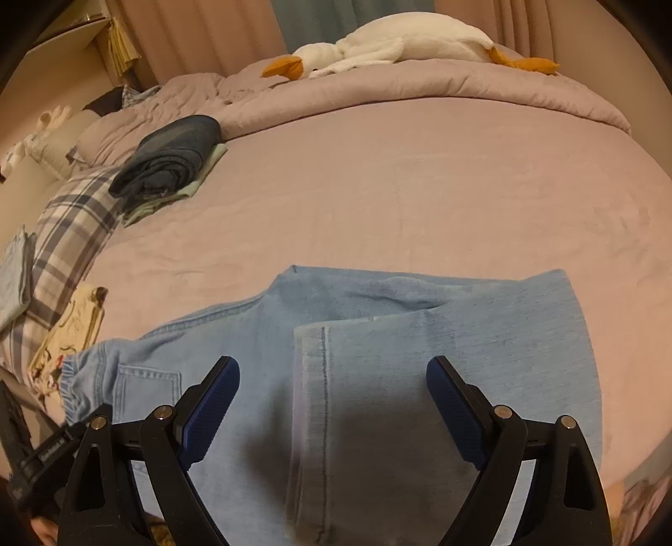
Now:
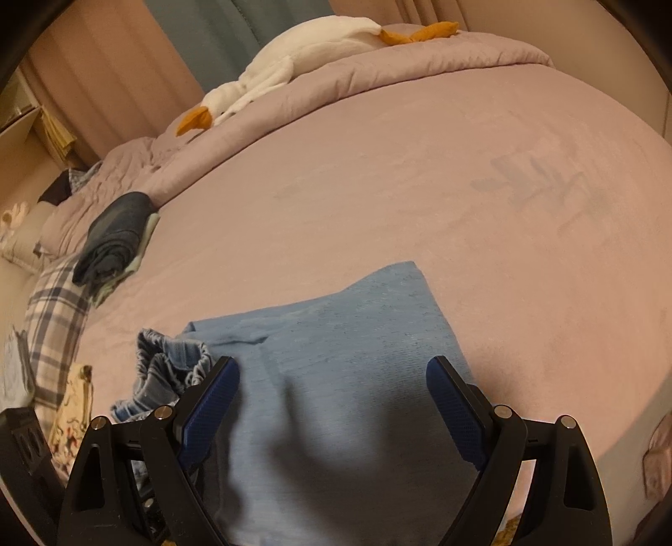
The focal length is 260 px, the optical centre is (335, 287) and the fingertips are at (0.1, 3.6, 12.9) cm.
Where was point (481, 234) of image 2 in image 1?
[592, 267]
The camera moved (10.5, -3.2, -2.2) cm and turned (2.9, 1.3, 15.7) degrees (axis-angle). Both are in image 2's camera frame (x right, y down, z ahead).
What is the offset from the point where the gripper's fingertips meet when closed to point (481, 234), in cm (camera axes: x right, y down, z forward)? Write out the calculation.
Match in image 1: (592, 267)
Lens distortion: too large to triangulate
Depth by eye ≈ 17.7 cm
Right of the camera ≈ 11.5 cm
Down from the camera ≈ -4.2 cm
From the fingertips = (right, down, depth) - fingertips = (11.5, -4.2, 17.7) - (0.1, 3.6, 12.9) = (11.4, -7.8, 4.8) cm
Would closing now pinch that exact spot? no
